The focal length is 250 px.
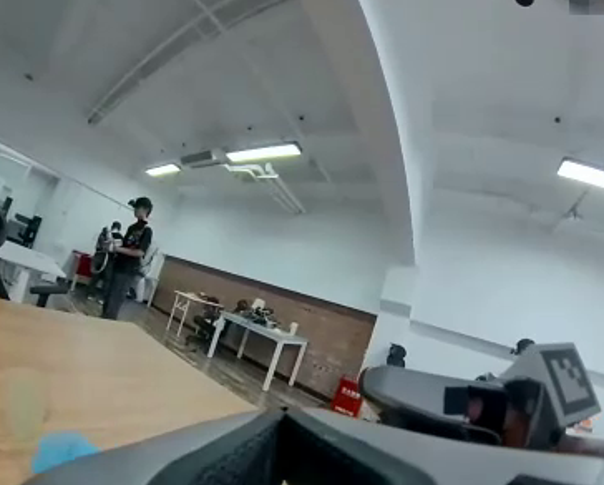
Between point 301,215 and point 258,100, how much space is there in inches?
81.18

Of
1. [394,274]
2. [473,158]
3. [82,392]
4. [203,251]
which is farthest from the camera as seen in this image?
[203,251]

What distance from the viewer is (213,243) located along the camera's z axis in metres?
5.342

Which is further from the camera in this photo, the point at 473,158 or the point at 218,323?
the point at 218,323

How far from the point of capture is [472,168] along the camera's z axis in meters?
2.730

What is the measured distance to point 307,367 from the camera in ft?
11.436

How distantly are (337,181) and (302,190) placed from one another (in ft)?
2.326

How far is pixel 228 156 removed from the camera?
3.520m

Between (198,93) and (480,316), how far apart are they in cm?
474.2

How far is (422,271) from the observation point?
10.662 feet

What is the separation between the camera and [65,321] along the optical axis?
2.357 feet

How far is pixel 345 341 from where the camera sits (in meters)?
3.425

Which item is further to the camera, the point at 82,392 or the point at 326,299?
the point at 326,299

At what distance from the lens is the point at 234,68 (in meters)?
2.688

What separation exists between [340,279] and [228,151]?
8.199 feet

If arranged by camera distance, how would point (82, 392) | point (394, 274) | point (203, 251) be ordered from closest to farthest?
1. point (82, 392)
2. point (394, 274)
3. point (203, 251)

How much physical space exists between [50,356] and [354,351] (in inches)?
135.81

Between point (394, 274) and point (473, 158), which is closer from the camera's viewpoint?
point (473, 158)

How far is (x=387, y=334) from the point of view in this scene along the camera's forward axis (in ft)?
10.029

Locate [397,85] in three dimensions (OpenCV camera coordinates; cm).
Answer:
(51.2, -84.9, 124.2)

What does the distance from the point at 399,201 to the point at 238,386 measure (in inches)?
106.36

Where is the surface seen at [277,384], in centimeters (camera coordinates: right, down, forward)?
(-33.3, 208.2, 328.9)

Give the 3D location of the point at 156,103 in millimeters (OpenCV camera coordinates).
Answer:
(-2292, -2353, 3553)
